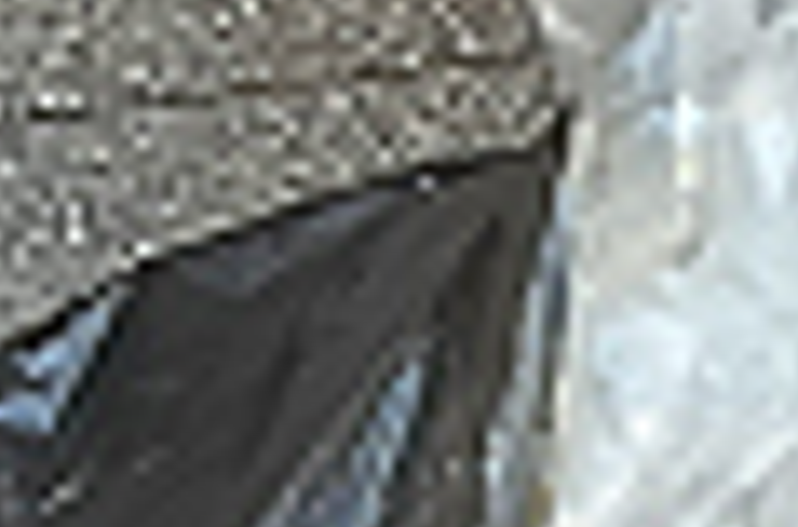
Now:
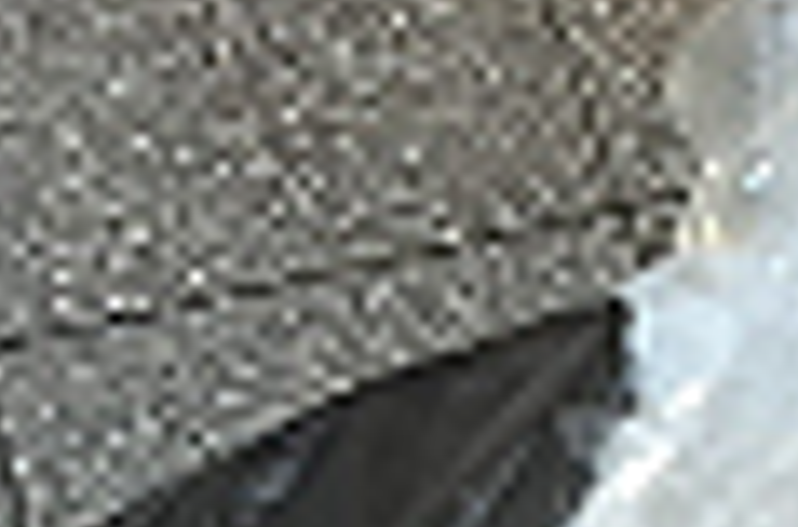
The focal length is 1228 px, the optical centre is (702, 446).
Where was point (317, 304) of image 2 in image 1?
[264, 117]
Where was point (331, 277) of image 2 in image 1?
[278, 91]
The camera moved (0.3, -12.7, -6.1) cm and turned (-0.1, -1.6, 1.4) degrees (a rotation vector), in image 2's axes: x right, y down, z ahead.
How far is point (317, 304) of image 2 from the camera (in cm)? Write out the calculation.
Same point in image 1: (264, 117)
Lens distortion: small
Without the rotation = (264, 117) rotated by (0.1, 1.6, -1.4) degrees = (294, 128)
Disparity in y = 128 - 304 = -176 px
Pixels from centre = 128 - 446 = -318 px
Depth = (focal length * move down - pixels from centre * move ahead) / disparity = (1228 * (-12.7) - (-318) * (-6.1)) / (-176) = (-15595.6 - 1939.8) / (-176) = -17535.4 / (-176) = 99.6 cm
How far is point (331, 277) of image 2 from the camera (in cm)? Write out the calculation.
Same point in image 1: (278, 91)
Lens distortion: small
Without the rotation = (278, 91) rotated by (0.1, 1.6, -1.4) degrees = (307, 102)
Disparity in y = 102 - 277 = -175 px
Pixels from centre = 102 - 446 = -344 px
Depth = (focal length * move down - pixels from centre * move ahead) / disparity = (1228 * (-12.7) - (-344) * (-6.1)) / (-175) = (-15595.6 - 2098.4) / (-175) = -17694 / (-175) = 101.1 cm
